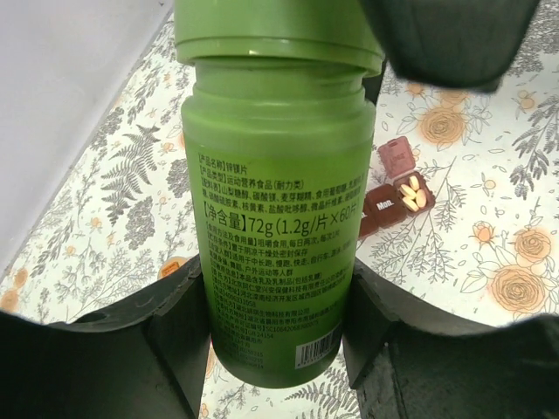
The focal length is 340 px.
depth of point (404, 246): 33.6cm
camera depth of point (178, 374): 9.0cm
which farther point (126, 68) vs point (327, 161): Point (126, 68)
lens-to-point (154, 58) distance: 54.4cm
point (236, 44) distance from lens: 6.3cm
point (192, 285) range from camera: 10.2cm
spatial distance point (327, 161) to point (126, 68): 60.1cm
